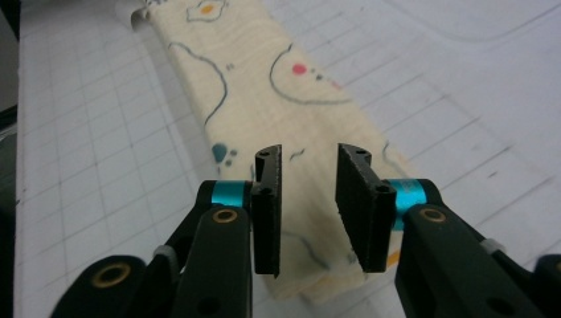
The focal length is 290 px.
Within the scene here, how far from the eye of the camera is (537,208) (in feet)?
0.383

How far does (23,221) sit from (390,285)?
7.71 inches

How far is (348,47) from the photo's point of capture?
7.26 inches

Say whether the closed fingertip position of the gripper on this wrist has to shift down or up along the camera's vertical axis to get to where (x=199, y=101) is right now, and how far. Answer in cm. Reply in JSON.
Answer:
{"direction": "up", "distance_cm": 3.7}

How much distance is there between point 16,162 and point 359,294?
0.733 ft

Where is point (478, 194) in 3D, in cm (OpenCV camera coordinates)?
(8.6, 1.5, 12.4)

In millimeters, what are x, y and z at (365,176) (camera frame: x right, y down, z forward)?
(23, 5, 78)

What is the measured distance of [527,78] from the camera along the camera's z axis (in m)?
0.149

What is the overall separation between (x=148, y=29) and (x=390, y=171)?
23.0cm

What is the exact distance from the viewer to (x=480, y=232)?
0.116m

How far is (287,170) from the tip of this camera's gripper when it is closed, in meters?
0.006

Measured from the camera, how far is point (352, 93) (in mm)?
164

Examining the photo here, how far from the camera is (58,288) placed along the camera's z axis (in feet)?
0.451

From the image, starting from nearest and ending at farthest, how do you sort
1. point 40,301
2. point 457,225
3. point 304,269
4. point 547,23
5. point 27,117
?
point 457,225 → point 304,269 → point 40,301 → point 547,23 → point 27,117

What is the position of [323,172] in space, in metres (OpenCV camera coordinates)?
(0.016, 0.005, 0.109)

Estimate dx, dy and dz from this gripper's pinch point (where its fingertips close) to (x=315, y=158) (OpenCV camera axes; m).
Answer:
(0.005, -0.007, 0.002)

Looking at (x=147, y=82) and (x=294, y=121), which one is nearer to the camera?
(x=294, y=121)

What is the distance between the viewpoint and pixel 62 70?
231mm

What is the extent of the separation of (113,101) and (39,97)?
7.1cm

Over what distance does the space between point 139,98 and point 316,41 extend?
12.6cm

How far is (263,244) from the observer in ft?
0.237

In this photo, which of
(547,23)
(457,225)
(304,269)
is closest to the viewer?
(457,225)

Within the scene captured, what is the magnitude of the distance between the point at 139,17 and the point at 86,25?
0.179 feet

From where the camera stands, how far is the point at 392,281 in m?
0.113

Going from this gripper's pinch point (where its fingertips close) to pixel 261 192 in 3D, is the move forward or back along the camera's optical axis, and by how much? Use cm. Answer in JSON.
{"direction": "back", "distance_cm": 4.0}

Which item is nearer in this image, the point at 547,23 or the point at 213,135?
the point at 213,135
